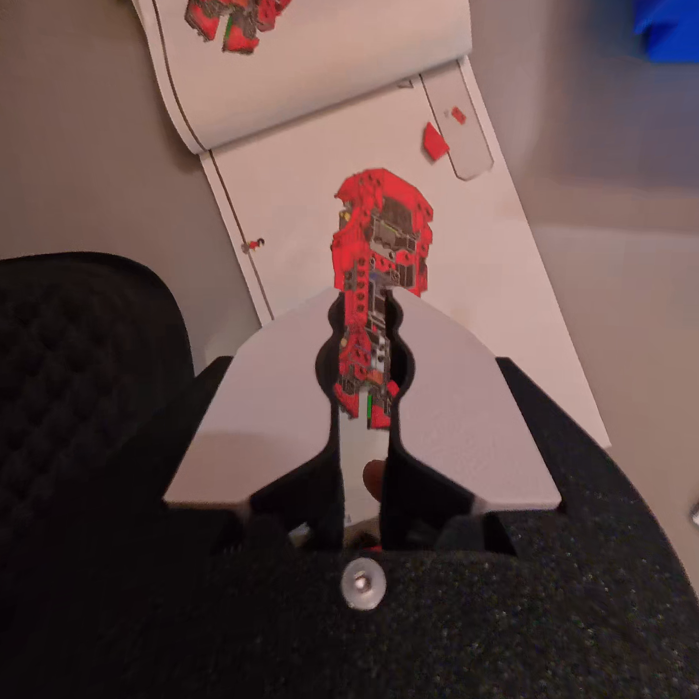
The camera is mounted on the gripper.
Calculate the distance from the spot at (514, 351) to the spot at (71, 220). In inches, please. -> Roughly 8.5 in.
Calculate the distance from the spot at (329, 449) to the spot at (682, 445). In inches, please. -> Roughly 6.7 in.
Calculate the distance from the spot at (501, 367) to the spot at (85, 190). In inches, please. -> Roughly 8.1 in.
closer to camera: the spot at (329, 449) or the spot at (71, 220)? -> Closer: the spot at (329, 449)
Camera distance of the spot at (682, 445) (inches)? -> 6.2 in, roughly.
